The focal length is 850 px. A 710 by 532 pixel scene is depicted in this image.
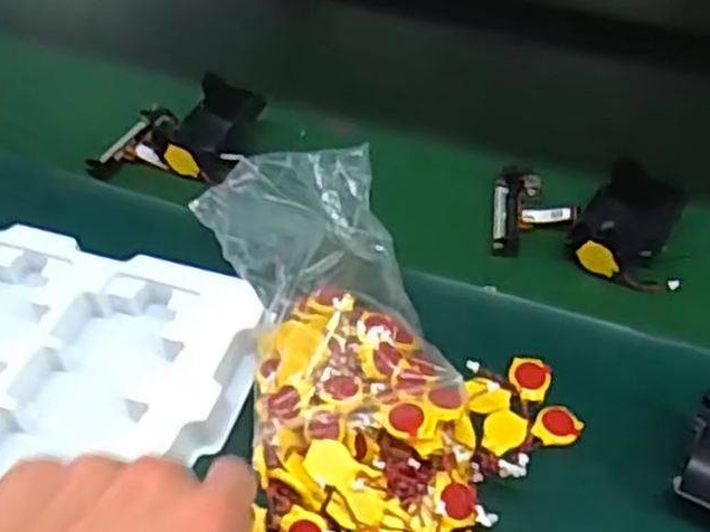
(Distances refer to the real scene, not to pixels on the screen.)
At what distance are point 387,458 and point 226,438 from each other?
80 mm

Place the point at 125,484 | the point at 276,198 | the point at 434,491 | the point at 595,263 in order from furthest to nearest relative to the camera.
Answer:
the point at 595,263, the point at 276,198, the point at 434,491, the point at 125,484

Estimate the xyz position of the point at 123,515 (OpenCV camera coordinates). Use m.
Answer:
(-0.068, 0.073, 0.249)

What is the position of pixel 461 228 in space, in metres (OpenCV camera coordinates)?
(0.080, -0.028, 0.637)

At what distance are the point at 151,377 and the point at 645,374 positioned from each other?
24.2 centimetres

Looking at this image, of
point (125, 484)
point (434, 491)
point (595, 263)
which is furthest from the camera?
point (595, 263)

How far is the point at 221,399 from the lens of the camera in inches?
16.10

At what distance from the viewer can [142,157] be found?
556 millimetres

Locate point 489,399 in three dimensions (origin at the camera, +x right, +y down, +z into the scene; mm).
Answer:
(64, 64, 404)

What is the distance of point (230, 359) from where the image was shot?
0.413 metres

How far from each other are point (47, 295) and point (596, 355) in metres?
0.289

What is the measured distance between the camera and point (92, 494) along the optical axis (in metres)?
0.256

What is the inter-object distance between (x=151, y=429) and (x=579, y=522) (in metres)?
0.196

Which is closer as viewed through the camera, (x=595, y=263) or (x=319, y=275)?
(x=319, y=275)

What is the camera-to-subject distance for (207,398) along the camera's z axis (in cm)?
39.6

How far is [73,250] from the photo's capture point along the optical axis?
46.3 cm

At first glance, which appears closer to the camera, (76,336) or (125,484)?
(125,484)

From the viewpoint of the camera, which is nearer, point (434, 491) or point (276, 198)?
point (434, 491)

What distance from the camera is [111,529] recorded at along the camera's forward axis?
0.245 meters

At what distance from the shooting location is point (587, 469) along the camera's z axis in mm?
387

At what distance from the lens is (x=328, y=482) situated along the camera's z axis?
0.359 metres

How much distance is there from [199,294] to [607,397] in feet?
0.695

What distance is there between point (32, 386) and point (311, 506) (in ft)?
0.522
